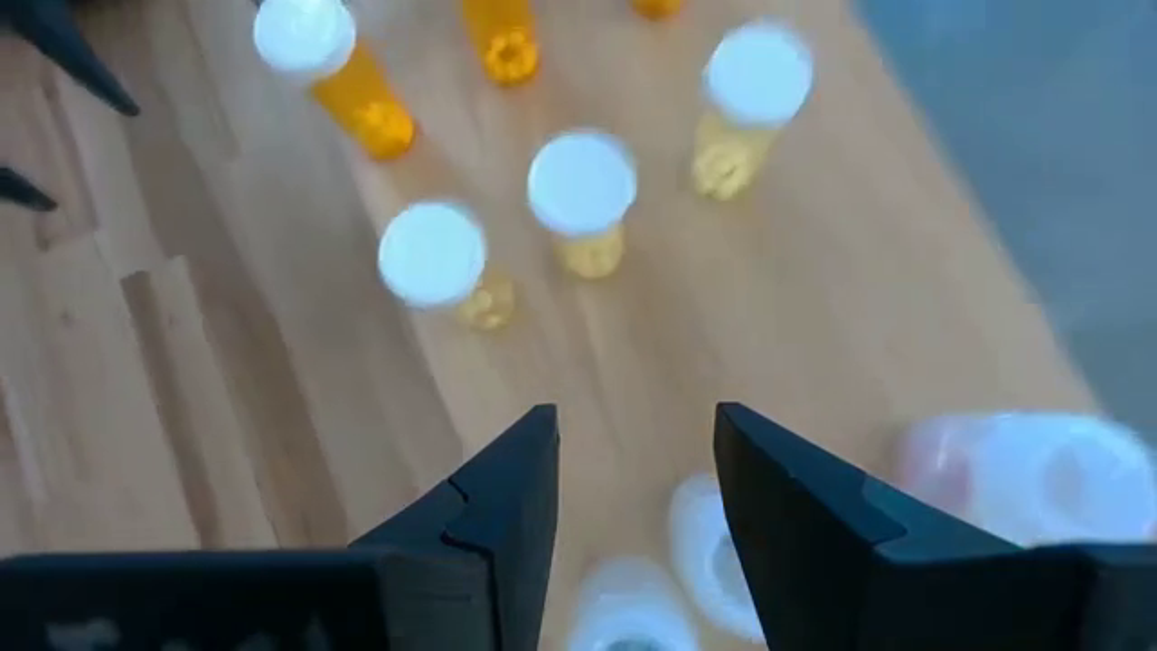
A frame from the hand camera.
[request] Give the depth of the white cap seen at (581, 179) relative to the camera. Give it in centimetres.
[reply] 14.6 cm.
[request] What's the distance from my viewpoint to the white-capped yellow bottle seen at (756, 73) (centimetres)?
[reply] 14.8 cm.
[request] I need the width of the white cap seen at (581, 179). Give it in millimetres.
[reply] 27 mm.
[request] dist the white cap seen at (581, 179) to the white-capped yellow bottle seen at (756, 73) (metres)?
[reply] 0.052 m.
